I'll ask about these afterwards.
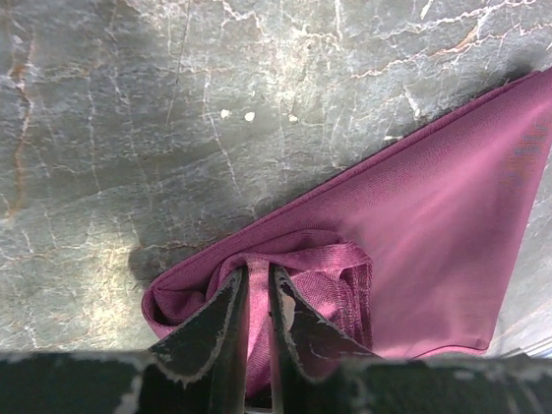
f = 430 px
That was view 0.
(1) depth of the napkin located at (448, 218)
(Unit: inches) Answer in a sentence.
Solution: As far as I can tell, the napkin located at (448, 218) is 7.4 inches from the camera.
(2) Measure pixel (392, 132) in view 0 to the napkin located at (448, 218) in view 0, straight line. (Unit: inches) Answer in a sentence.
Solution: The 3D distance between pixel (392, 132) in view 0 and the napkin located at (448, 218) in view 0 comes to 2.5 inches.
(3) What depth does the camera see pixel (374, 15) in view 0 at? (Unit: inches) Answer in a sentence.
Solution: Pixel (374, 15) in view 0 lies at roughly 4.3 inches from the camera.
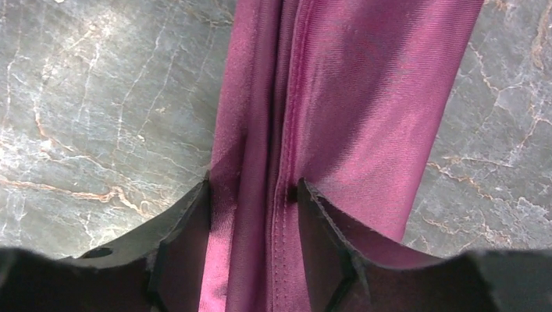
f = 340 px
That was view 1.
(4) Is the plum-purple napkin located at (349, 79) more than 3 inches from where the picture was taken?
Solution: yes
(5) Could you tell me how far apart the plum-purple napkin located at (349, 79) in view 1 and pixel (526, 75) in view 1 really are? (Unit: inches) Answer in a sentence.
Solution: From the plum-purple napkin located at (349, 79) in view 1 to pixel (526, 75) in view 1 it is 3.1 inches.
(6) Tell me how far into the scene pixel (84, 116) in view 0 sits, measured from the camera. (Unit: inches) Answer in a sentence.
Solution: Pixel (84, 116) in view 0 has a depth from the camera of 3.6 inches.
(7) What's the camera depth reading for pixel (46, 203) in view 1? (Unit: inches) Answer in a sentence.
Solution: The camera sees pixel (46, 203) in view 1 at a depth of 5.7 inches.
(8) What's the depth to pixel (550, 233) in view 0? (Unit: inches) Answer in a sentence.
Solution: The camera is separated from pixel (550, 233) in view 0 by 11.5 inches.
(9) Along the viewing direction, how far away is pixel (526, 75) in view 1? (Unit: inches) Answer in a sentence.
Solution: The z-distance from the camera to pixel (526, 75) in view 1 is 5.8 inches.
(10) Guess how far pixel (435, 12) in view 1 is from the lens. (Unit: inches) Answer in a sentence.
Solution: Pixel (435, 12) in view 1 sits 5.0 inches from the camera.
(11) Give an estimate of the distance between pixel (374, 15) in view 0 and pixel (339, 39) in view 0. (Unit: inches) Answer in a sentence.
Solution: From pixel (374, 15) in view 0 to pixel (339, 39) in view 0 it is 0.4 inches.
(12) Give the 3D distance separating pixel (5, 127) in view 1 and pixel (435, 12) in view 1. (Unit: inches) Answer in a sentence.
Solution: distance from pixel (5, 127) in view 1 to pixel (435, 12) in view 1 is roughly 6.9 inches
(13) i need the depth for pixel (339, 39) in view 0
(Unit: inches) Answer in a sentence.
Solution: The depth of pixel (339, 39) in view 0 is 4.3 inches.
